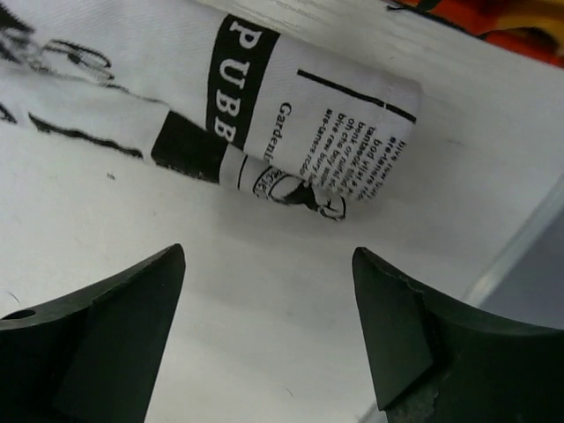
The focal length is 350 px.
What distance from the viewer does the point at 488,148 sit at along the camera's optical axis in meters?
0.146

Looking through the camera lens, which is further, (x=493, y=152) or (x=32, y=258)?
(x=32, y=258)

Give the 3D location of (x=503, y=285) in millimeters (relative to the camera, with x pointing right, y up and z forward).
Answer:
(115, -36, 178)

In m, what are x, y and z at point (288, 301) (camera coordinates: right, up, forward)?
(0.004, -0.048, 0.195)

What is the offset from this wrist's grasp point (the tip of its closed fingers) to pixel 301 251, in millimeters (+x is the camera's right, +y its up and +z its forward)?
(16, -1, 30)

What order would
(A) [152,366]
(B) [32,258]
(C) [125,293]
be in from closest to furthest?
(C) [125,293], (A) [152,366], (B) [32,258]

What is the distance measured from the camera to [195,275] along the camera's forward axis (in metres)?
0.195

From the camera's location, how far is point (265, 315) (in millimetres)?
201

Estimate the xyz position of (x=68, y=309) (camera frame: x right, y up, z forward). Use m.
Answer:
(-0.048, -0.021, 0.077)

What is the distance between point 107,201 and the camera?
0.181 metres

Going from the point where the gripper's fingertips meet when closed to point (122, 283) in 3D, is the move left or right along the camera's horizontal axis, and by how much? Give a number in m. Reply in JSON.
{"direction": "left", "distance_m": 0.039}

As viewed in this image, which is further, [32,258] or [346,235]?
[32,258]

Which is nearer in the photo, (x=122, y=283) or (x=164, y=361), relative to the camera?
(x=122, y=283)

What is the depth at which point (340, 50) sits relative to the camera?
0.448ft

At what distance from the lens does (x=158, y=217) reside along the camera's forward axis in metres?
0.181

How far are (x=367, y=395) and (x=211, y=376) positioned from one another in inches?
4.05

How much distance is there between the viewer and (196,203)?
6.89 inches

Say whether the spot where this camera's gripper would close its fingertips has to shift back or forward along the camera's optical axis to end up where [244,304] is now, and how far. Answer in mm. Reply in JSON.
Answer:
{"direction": "forward", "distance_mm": 50}

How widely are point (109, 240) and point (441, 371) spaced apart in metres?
0.178

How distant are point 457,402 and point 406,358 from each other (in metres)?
0.021

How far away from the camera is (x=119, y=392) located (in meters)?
0.090

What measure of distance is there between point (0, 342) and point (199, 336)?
0.173 metres

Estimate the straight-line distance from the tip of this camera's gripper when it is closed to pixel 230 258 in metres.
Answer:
0.044

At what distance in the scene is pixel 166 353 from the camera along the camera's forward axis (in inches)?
8.90

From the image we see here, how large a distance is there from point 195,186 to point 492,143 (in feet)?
0.445

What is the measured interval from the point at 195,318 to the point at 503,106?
0.192 metres

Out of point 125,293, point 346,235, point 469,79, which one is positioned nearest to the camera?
point 125,293
